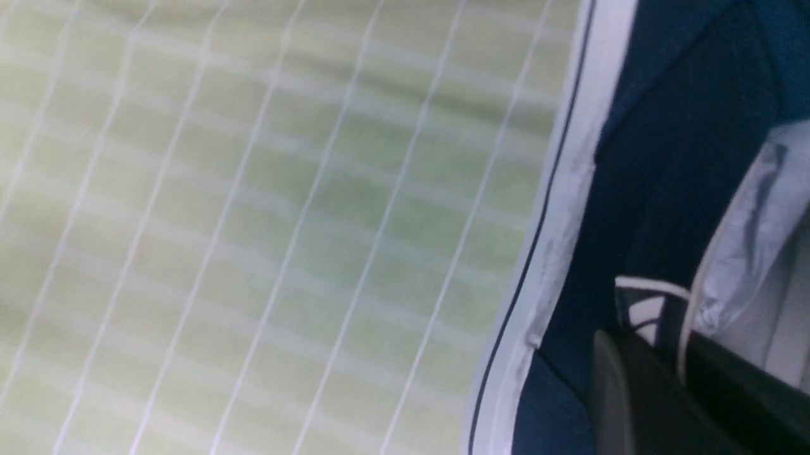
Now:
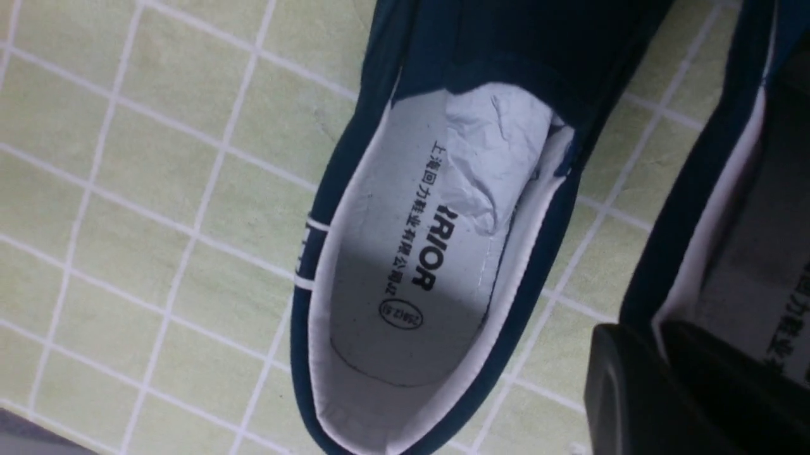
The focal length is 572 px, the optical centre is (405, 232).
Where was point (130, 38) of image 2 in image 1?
[151, 242]
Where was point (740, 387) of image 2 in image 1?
on the gripper
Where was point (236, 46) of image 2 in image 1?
[213, 245]
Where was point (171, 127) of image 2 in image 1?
[170, 294]
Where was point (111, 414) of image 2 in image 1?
out of view
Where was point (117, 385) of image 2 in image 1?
out of view
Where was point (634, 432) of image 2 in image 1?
on the gripper
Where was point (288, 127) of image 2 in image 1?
[241, 292]
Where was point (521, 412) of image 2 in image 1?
out of view
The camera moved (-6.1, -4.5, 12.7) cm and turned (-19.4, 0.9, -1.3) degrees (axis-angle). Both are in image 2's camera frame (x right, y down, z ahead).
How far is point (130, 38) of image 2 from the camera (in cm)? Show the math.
In image 1: (151, 242)
Lens distortion: small
Corrected for the turn = (151, 242) rotated by (19.4, -0.9, 1.3) degrees = (128, 35)
Parallax in y = 35 - 38 = -3 px, too small to triangulate
Estimated depth ~ 21.9 cm
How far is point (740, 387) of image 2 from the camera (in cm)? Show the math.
In image 1: it moves with the camera, so can't triangulate
Estimated depth ~ 9.3 cm
